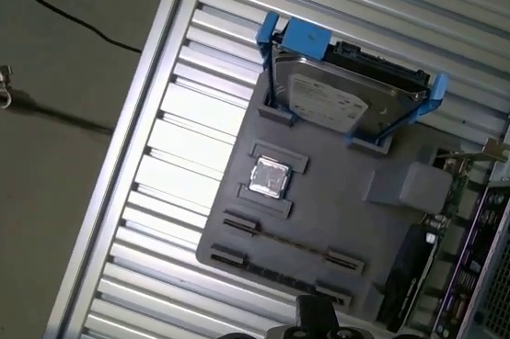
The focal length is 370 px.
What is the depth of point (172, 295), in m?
0.375
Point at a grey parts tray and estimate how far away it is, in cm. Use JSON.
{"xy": [294, 227], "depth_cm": 36.6}
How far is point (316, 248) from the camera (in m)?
0.366
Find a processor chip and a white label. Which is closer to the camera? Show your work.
Processor chip: at (270, 175), depth ≈ 35.4 cm
White label: at (318, 103), depth ≈ 28.9 cm
Comparison: 28.9 < 35.4
Closer to the camera: white label
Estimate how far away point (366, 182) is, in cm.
36.6
